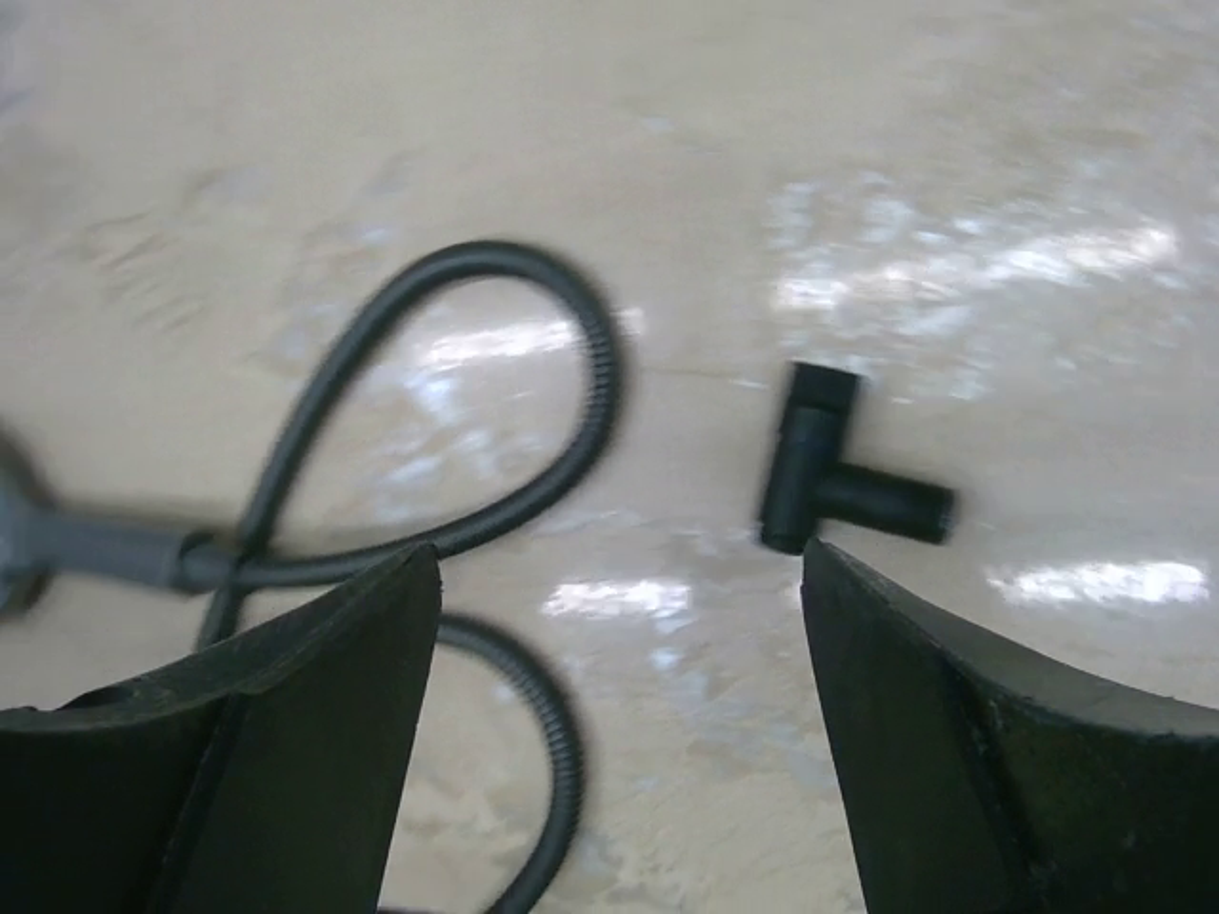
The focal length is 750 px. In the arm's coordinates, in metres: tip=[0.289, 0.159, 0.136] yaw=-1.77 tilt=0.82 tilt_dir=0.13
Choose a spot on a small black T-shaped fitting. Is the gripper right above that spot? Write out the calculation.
Small black T-shaped fitting: at (810, 484)
Where the gripper would land: (740, 480)
Gap right in the picture ~ 0.027 m
Gap up in the picture ~ 0.002 m
Picture right, in the arm's axes = (cos(yaw), sin(yaw)) = (cos(-1.77), sin(-1.77)) = (-0.198, -0.980)
Picture up, in the arm's axes = (-sin(yaw), cos(yaw)) = (0.980, -0.198)
Move = gap right * picture right + gap up * picture up = 0.027 * (-0.198, -0.980) + 0.002 * (0.980, -0.198) = (-0.003, -0.027) m
Goal = tip + move = (0.289, 0.159) + (-0.003, -0.027) = (0.286, 0.132) m
Distance to move = sqrt((-0.003)**2 + (-0.027)**2) = 0.027 m
Lined up (within 0.02 m)? 0.027 >= 0.02, so no
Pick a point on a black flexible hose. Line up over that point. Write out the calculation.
Black flexible hose: at (248, 570)
Where the gripper would land: (740, 480)
Gap right in the picture ~ -0.209 m
Gap up in the picture ~ -0.045 m
Picture right, in the arm's axes = (cos(yaw), sin(yaw)) = (cos(-1.77), sin(-1.77)) = (-0.198, -0.980)
Picture up, in the arm's axes = (-sin(yaw), cos(yaw)) = (0.980, -0.198)
Move = gap right * picture right + gap up * picture up = -0.209 * (-0.198, -0.980) + (-0.045) * (0.980, -0.198) = (-0.003, 0.214) m
Goal = tip + move = (0.289, 0.159) + (-0.003, 0.214) = (0.286, 0.373) m
Distance to move = sqrt((-0.003)**2 + 0.214**2) = 0.214 m
Already lined up (within 0.02 m)? 0.214 >= 0.02, so no
